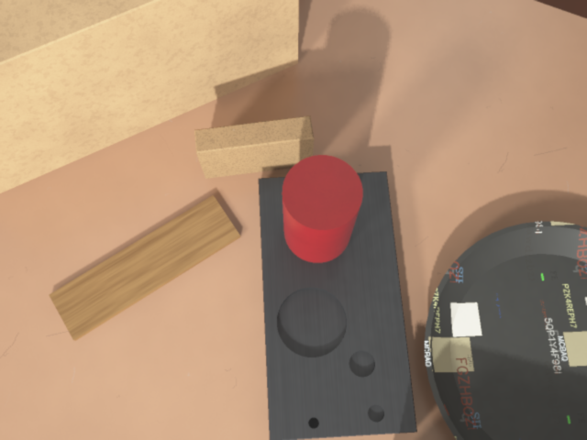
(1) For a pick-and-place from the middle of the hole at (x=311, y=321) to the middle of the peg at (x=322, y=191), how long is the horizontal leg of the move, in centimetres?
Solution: roughly 6cm
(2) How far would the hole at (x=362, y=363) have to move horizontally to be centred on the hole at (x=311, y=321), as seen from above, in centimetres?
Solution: roughly 4cm
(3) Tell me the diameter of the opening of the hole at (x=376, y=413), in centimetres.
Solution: roughly 1cm
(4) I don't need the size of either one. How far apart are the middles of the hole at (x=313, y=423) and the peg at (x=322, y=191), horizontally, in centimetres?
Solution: roughly 11cm
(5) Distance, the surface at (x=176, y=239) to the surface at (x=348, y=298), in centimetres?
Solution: roughly 11cm
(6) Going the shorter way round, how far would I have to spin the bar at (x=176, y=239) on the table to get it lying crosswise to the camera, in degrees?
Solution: roughly 34°
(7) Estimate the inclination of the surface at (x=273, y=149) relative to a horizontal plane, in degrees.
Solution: roughly 90°
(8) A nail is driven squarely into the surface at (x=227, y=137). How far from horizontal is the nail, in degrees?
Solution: roughly 90°
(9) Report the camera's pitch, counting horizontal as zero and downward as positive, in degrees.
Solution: roughly 72°
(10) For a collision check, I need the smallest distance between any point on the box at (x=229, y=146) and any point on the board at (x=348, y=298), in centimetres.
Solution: roughly 1cm
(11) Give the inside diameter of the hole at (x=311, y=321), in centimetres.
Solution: roughly 4cm
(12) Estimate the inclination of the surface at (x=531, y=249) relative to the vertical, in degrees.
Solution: roughly 56°
